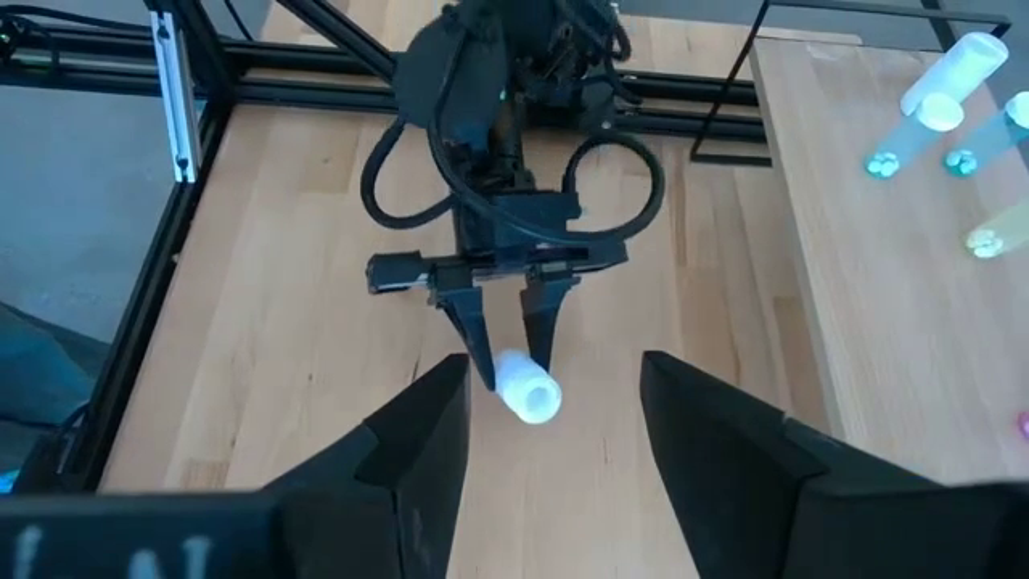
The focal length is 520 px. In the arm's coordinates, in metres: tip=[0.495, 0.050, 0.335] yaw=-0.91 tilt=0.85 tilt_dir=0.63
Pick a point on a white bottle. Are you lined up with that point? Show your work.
White bottle: pixel (973, 58)
Spot straight below the gripper: (510, 508)
Gap right in the image ≈ 0.320 m
Gap up in the image ≈ 0.275 m
Image right, in the arm's axes = (cos(yaw), sin(yaw)) = (cos(-0.91), sin(-0.91)) = (0.614, -0.790)
Image up, in the arm's axes = (-sin(yaw), cos(yaw)) = (0.790, 0.614)
Move = gap right * image right + gap up * image up = 0.320 * (0.614, -0.790) + 0.275 * (0.790, 0.614) = (0.414, -0.084) m
Target = tip + move = (0.495, 0.050) + (0.414, -0.084) = (0.909, -0.034) m
Length of the move = sqrt(0.414^2 + (-0.084)^2) = 0.422 m
Lined up (within 0.02 m)? 0.422 >= 0.02, so no
